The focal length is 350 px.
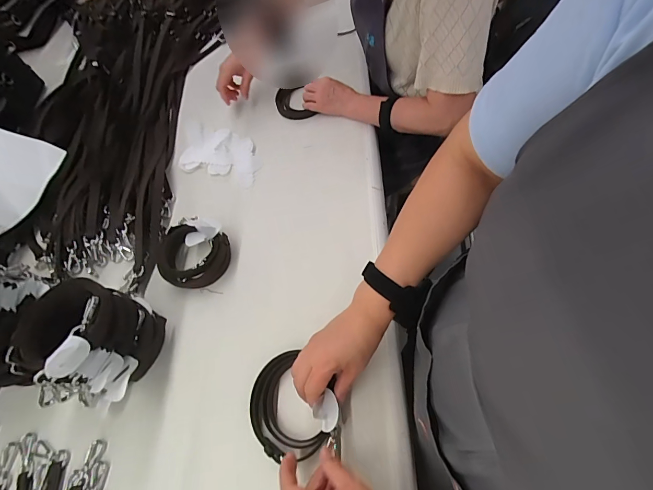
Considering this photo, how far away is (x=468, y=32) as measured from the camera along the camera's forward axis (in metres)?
0.500

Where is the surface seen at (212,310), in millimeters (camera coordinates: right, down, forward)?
(-178, 102, 554)

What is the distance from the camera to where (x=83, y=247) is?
0.612m

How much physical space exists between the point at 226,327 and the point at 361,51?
685mm

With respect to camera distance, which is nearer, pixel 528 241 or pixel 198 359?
pixel 528 241

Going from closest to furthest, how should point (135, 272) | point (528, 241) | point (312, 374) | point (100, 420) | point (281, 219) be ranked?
1. point (528, 241)
2. point (312, 374)
3. point (100, 420)
4. point (135, 272)
5. point (281, 219)

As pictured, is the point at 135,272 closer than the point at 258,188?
Yes

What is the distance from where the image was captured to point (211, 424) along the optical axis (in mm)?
490

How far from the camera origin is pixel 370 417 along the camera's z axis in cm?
44.1

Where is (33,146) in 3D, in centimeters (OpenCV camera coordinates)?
(-60.0, -20.2, 72.3)

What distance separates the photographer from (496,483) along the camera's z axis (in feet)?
0.921

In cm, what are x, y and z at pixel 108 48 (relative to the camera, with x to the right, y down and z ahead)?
(-56.7, -51.3, 92.0)

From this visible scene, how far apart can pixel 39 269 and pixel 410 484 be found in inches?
26.92

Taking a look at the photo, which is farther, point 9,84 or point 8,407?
point 9,84

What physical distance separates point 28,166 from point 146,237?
1.069ft

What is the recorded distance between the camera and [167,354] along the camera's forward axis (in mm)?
516

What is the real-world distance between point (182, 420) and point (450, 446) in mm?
356

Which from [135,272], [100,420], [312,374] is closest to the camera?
[312,374]

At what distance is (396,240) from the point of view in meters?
0.411

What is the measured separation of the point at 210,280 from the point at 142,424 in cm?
21.4

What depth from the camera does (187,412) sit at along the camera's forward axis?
1.610 ft

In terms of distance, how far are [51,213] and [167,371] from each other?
41.7 cm

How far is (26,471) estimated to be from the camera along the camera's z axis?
0.447 m
